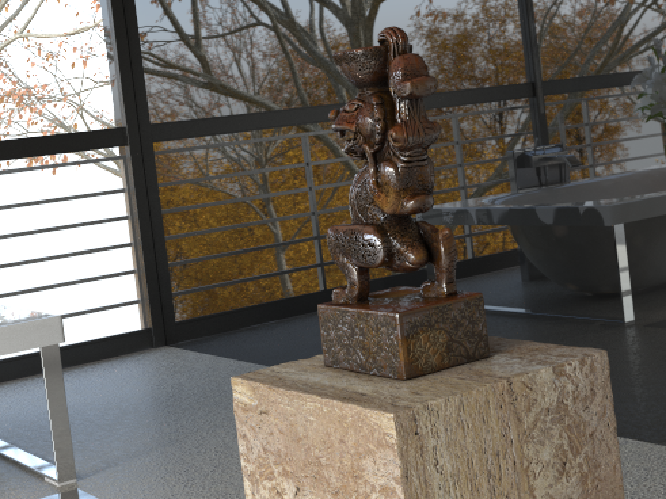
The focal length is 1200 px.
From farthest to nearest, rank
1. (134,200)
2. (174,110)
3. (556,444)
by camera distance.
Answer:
(134,200), (174,110), (556,444)

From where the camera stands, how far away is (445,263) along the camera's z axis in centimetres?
133

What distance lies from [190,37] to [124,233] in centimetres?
280

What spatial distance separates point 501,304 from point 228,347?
191 cm

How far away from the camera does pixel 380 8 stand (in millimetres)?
4036

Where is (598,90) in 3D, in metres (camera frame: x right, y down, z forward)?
(0.73, -0.44, 3.26)

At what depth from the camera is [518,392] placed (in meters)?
1.24

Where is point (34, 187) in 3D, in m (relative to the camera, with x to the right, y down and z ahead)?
(-1.82, -0.38, 7.41)

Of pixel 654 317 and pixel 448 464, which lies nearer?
pixel 448 464

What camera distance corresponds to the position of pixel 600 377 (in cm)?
130

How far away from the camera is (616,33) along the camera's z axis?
317cm

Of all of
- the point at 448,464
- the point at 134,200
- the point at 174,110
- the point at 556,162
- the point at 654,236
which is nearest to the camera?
the point at 448,464

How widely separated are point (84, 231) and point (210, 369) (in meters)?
2.75

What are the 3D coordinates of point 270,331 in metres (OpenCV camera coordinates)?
(-0.26, 0.34, 5.03)

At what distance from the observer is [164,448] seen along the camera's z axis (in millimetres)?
3968

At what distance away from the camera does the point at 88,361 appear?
5735 mm

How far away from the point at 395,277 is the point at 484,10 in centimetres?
106

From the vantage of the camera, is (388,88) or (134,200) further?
(134,200)

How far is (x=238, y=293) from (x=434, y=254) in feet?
12.8

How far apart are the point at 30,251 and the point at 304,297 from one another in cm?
316

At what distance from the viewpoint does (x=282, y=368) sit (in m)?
1.43

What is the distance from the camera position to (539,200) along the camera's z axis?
3537 millimetres
